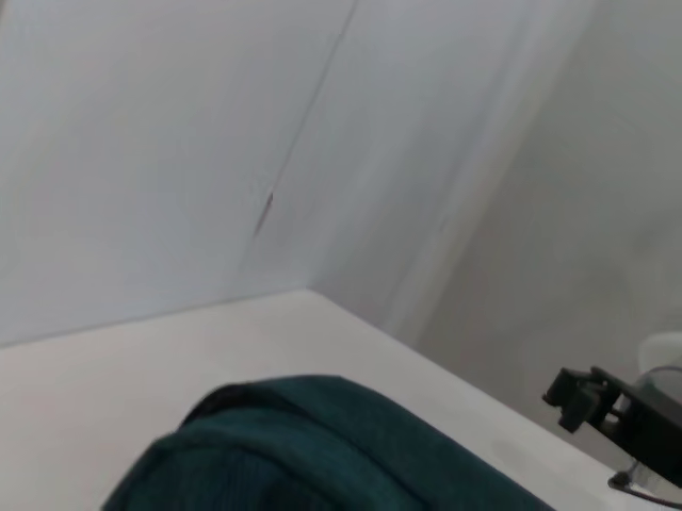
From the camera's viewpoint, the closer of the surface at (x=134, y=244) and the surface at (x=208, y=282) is the surface at (x=134, y=244).
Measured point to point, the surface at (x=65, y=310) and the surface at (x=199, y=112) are 201 mm apart.
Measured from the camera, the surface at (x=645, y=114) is 1503 mm away.
